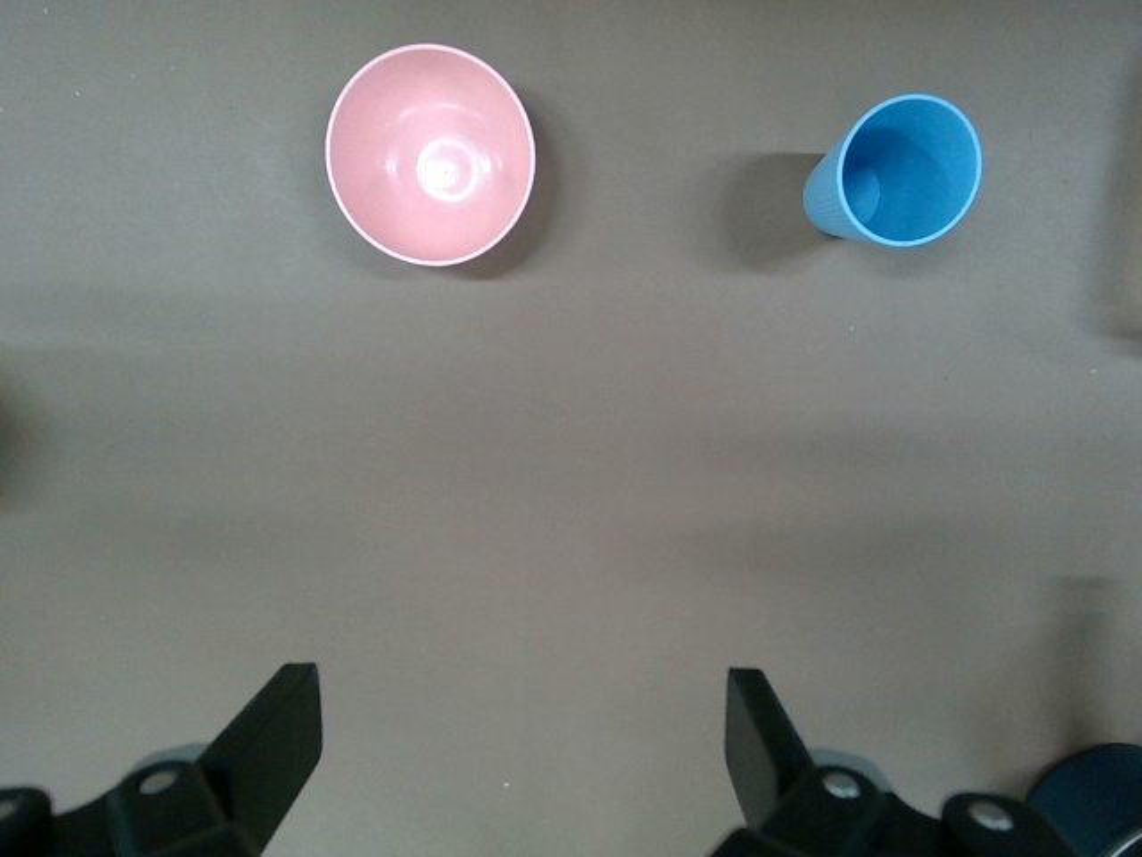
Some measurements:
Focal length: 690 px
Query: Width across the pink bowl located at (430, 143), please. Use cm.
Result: ~13.5 centimeters.
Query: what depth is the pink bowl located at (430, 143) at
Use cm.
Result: ~48.0 centimeters.
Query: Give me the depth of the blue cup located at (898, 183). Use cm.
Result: ~46.9 centimeters.
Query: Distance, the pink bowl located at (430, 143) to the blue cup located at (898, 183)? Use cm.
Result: ~32.4 centimeters.
